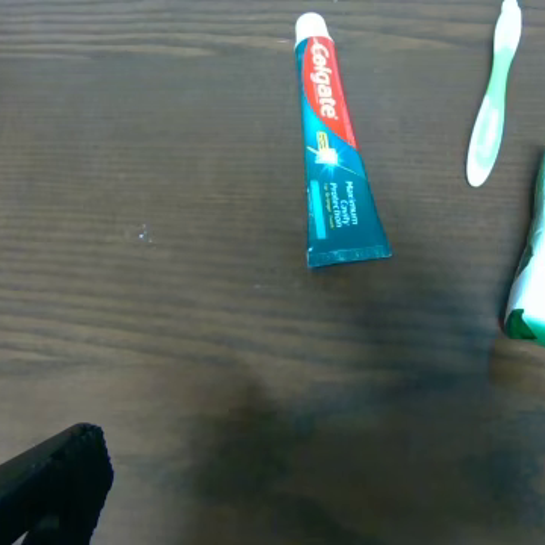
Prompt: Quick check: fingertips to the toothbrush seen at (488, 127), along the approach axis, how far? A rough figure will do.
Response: For the fingertips to be even with the toothbrush seen at (488, 127), the arm must advance 164 millimeters.

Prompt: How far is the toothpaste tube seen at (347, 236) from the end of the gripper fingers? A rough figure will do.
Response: The distance separating the toothpaste tube seen at (347, 236) from the fingertips is 118 millimeters.

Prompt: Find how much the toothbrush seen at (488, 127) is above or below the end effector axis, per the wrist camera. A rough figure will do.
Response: For the arm to point straight at the toothbrush seen at (488, 127), its up/down shift in the gripper's own frame is 33 millimeters up.

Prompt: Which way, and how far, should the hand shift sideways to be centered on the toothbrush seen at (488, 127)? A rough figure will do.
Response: I need to move sideways to line up with the toothbrush seen at (488, 127), and the move is 74 millimeters right.

